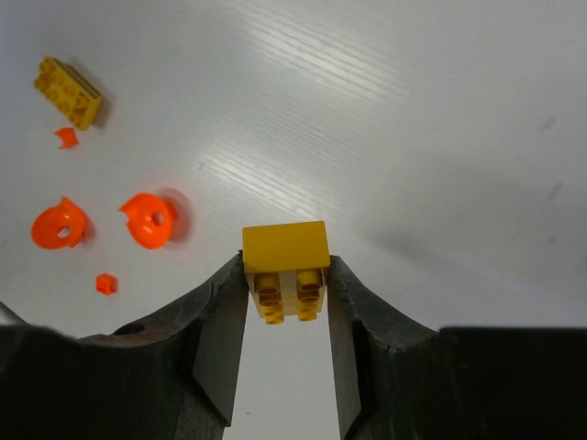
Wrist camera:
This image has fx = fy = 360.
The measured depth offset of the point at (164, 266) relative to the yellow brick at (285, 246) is 18.9 centimetres.
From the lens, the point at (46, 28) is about 31.9 centimetres away.
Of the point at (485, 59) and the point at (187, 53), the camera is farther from the point at (187, 53).
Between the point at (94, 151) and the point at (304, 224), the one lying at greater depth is the point at (94, 151).
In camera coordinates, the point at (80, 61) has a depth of 31.2 centimetres.
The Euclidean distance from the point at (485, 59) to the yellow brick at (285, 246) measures 16.3 centimetres.
